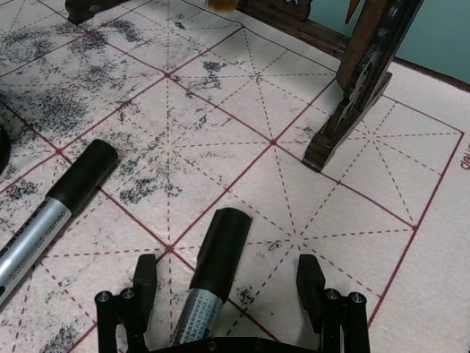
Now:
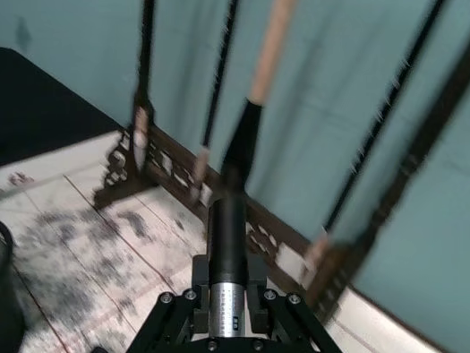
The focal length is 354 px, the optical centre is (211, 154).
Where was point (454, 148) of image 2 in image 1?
out of view
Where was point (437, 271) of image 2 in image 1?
out of view
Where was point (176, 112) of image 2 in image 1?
out of view
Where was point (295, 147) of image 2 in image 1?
out of view
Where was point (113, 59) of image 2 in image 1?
out of view
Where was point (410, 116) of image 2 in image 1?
out of view
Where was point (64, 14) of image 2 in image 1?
out of view
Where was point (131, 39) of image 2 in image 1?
out of view
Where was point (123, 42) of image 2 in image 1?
out of view
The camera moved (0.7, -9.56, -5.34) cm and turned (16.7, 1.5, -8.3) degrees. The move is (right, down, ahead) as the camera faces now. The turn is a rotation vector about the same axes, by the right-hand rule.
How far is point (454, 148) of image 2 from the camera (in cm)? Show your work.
Match in image 1: out of view, so can't triangulate
Estimated depth: about 25.7 cm
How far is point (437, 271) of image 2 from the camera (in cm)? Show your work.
Match in image 1: out of view, so can't triangulate
Estimated depth: about 29.7 cm
